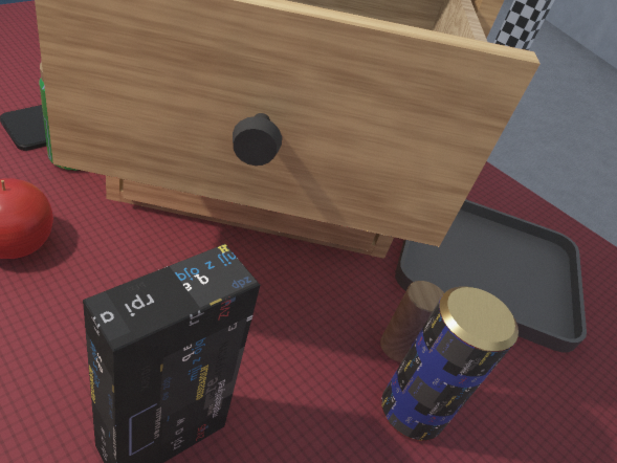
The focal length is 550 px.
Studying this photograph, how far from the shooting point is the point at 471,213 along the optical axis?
68.8 cm

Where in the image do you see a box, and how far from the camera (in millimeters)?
(166, 358), 296 millimeters

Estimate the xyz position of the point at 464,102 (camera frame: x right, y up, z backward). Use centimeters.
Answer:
(8.1, 6.8, -30.2)

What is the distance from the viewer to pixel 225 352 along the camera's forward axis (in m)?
0.339

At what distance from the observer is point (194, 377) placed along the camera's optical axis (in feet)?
1.094

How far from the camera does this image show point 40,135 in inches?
23.94

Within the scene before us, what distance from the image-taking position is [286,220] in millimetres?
559

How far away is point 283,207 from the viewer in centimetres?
36.0

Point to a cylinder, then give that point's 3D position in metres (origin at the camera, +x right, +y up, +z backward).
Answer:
(410,318), at (0.083, -0.072, -0.471)

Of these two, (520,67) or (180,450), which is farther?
(180,450)

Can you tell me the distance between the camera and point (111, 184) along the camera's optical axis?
557mm

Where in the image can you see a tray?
(507, 271)

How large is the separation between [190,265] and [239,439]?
0.179 meters

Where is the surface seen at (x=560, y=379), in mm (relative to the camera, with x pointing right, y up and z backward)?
(228, -135, -538)

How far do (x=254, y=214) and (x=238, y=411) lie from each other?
200mm

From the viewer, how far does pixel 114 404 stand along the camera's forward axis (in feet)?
0.961

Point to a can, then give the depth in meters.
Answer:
[448,361], 0.386 meters

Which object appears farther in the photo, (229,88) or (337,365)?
(337,365)

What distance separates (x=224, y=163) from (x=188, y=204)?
0.227m

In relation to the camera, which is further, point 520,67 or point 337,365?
point 337,365

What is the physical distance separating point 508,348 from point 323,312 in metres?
0.192
